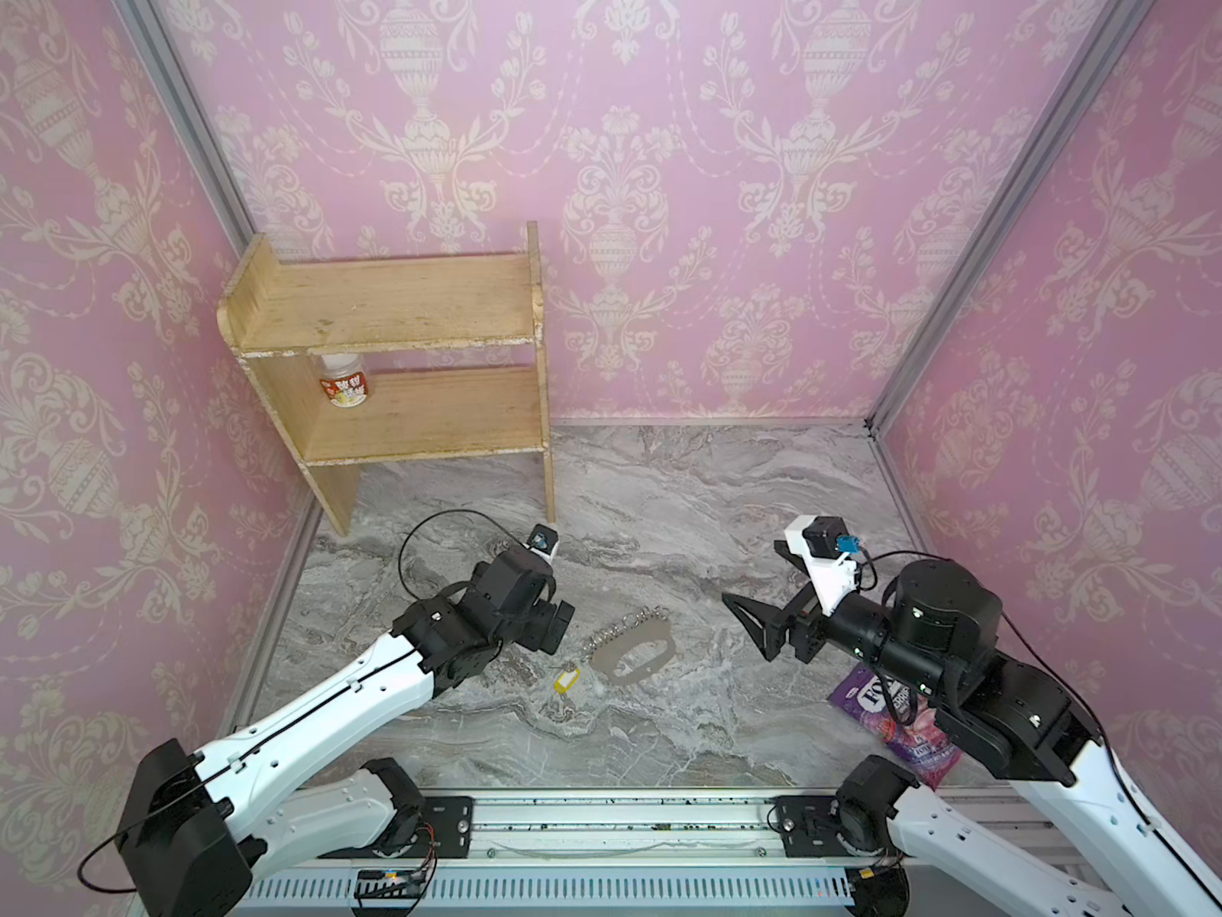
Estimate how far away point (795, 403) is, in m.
1.240
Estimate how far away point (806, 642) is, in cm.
54.7
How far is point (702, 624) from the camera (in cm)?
93.6
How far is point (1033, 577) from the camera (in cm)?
84.2
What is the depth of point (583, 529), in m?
1.059
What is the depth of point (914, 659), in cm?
49.5
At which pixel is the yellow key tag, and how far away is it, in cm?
(564, 682), 87.2 cm
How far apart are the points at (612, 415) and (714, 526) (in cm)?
35.3
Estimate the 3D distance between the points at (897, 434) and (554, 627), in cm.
92.0
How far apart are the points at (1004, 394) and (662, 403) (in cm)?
60.0
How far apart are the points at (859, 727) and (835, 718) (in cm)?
3.2
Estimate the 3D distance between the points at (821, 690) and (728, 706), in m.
0.146
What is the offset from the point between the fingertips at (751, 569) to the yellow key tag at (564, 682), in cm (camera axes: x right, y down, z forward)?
-21.5, 21.0, 23.2
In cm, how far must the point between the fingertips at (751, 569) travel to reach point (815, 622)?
10.7
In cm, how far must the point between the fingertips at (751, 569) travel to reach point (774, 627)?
10.9
